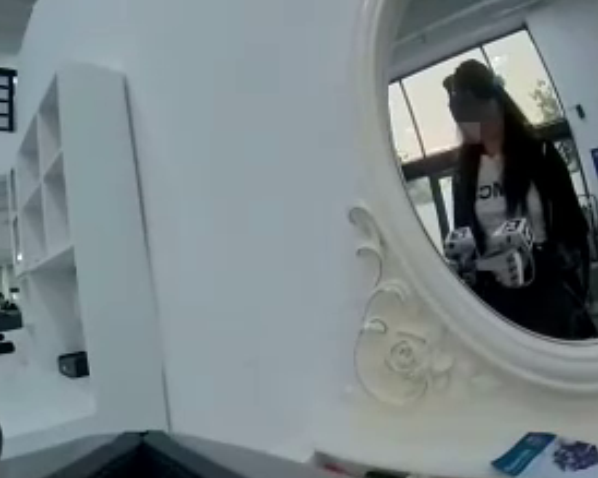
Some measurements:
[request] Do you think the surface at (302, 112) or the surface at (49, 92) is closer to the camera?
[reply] the surface at (302, 112)
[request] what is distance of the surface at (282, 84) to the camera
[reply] 67.4cm
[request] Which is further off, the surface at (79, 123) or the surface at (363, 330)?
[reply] the surface at (79, 123)
